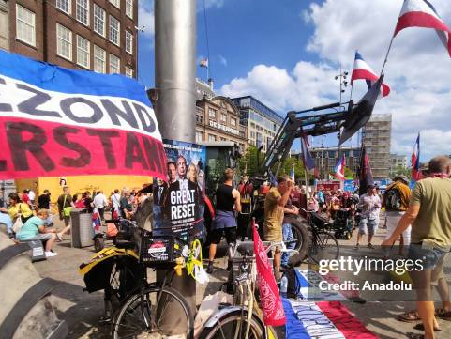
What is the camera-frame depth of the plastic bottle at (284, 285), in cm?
471.5
